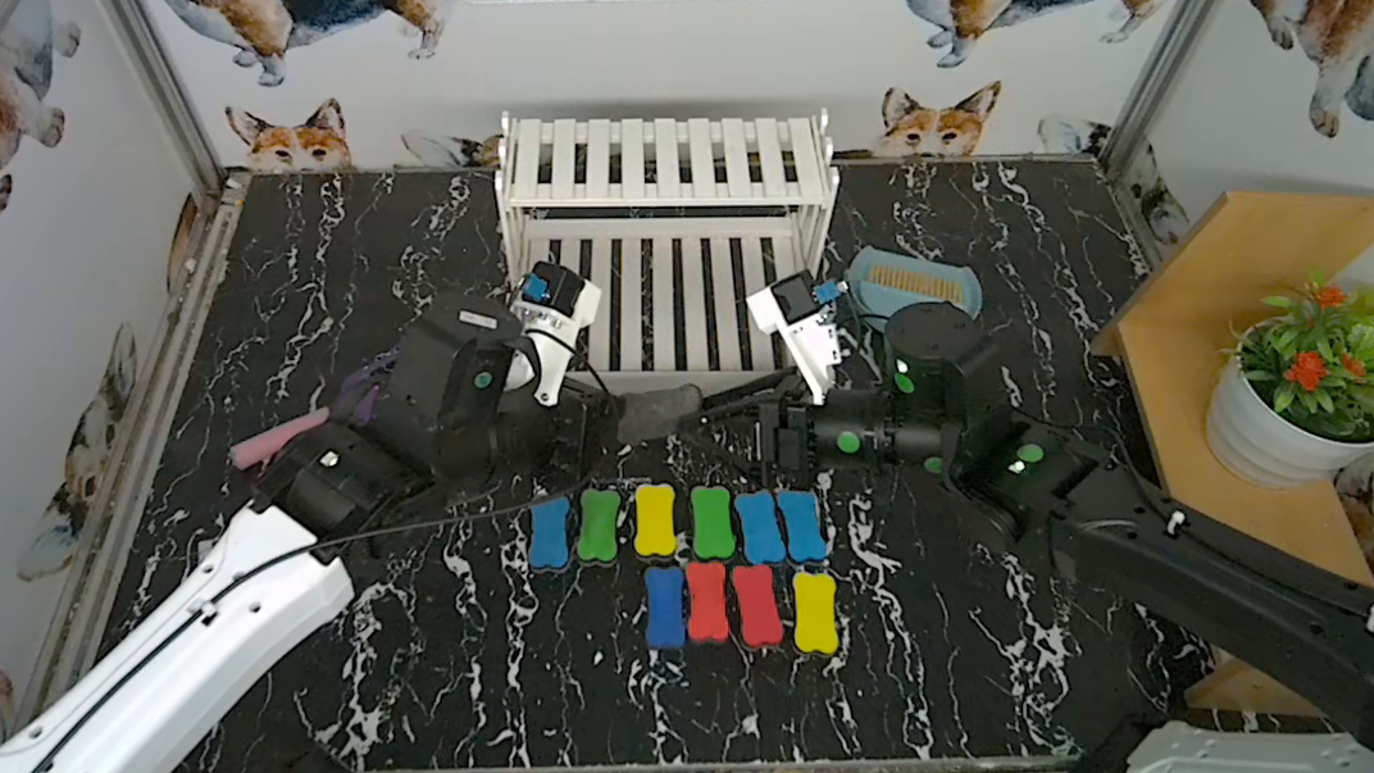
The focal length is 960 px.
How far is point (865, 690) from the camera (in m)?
0.834
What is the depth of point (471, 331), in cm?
55.2
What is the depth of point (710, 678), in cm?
84.3
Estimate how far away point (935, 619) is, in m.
0.876
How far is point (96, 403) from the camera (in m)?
1.013
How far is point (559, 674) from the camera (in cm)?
84.3
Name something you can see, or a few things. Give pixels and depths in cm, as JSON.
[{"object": "white potted red flower plant", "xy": [1304, 395], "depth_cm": 77.7}]
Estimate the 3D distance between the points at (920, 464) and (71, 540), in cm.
83.3
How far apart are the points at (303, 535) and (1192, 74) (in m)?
1.113
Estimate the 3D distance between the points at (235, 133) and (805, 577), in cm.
87.9
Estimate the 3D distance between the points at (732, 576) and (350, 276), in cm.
57.0
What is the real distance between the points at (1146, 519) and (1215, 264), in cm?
45.1
